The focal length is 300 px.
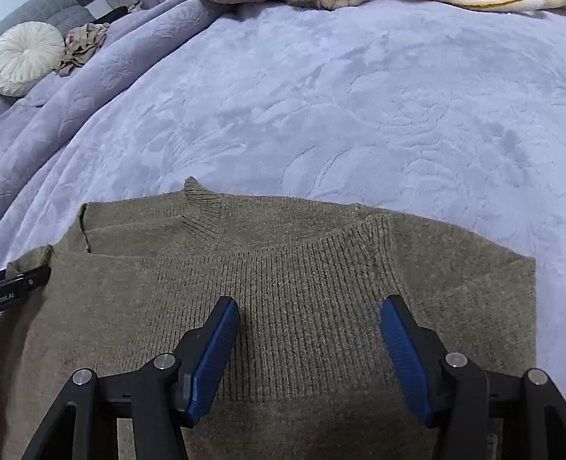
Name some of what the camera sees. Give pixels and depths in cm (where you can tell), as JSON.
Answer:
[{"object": "crumpled beige cloth", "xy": [84, 43], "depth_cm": 72.6}, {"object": "round cream cushion", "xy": [25, 57]}, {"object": "lavender blanket", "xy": [413, 114], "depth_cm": 15.6}, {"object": "olive-brown sweater", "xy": [268, 284], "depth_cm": 13.3}]

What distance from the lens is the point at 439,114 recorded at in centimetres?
14.9

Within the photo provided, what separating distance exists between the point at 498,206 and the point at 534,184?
1.10 inches

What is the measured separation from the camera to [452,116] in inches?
5.71

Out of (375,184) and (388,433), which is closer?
(388,433)

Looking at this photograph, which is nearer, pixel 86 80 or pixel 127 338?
pixel 127 338

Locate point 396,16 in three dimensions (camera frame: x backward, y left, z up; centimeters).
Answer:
(-21.0, -10.1, 20.0)

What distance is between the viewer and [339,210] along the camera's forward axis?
138 millimetres

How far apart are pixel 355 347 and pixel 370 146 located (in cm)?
10.9

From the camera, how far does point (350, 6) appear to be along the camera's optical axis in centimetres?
26.8

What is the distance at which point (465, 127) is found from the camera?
0.14m

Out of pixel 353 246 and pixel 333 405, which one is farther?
pixel 353 246

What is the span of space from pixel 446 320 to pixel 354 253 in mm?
48

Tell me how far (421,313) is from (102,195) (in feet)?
0.86

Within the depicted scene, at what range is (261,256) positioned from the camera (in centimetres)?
14.4

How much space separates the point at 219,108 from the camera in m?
0.23

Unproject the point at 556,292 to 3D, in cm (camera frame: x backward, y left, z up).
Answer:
(-8.8, -12.0, -2.8)

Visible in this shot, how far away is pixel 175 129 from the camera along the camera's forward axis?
23.7 cm
